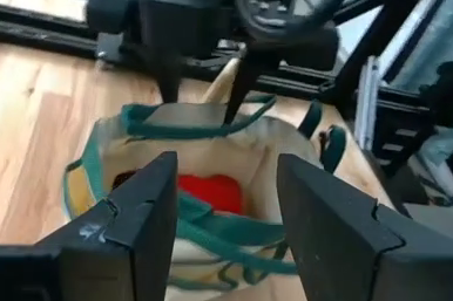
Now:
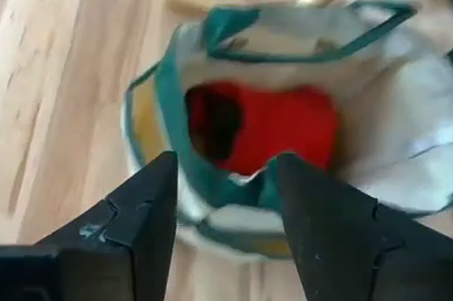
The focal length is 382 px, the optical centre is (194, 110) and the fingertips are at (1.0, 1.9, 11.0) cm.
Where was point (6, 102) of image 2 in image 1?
out of view
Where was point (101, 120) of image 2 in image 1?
[48, 218]
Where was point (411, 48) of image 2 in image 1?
[278, 129]
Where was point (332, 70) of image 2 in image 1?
[231, 156]
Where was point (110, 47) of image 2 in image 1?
[57, 164]
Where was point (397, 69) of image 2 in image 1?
[273, 147]
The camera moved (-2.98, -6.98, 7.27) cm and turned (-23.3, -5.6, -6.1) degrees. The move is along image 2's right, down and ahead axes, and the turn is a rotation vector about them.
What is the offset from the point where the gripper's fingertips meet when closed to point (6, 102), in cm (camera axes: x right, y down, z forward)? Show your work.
In image 1: out of view, so can't triangulate
Depth by eye ≈ 29.2 cm
Right of the camera = (x - centre x) · depth / focal length = (6 - 194) · 29.2 / 382 = -14.4 cm
Down from the camera = (y - centre y) · depth / focal length = (102 - 110) · 29.2 / 382 = -0.6 cm
From the fingertips = (right, down, depth) - fingertips = (-14.4, -0.6, 29.2) - (1.0, 1.9, 11.0) = (-15.4, -2.5, 18.2) cm
Between the fingers? no
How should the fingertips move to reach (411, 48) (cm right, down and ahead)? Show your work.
In image 1: (278, 129)
Lens distortion: small
With the camera's turn undone = (278, 129) rotated by (23.3, 5.6, 6.1) degrees = (331, -22)
Disparity in x = 331 - 411 = -80 px
Pixels from centre = 331 - 194 = 137 px
Depth = (focal length · move right - pixels from centre · move ahead) / disparity = (382 · (-2.98) - 137 · 7.27) / (-80) = (-1138.36 - 995.99) / (-80) = -2134.35 / (-80) = 26.7 cm
Right of the camera ≈ 15.3 cm
Down from the camera ≈ -4.4 cm
From the fingertips = (right, down, depth) - fingertips = (15.3, -4.4, 26.7) - (1.0, 1.9, 11.0) = (14.3, -6.3, 15.7) cm
Between the fingers? no
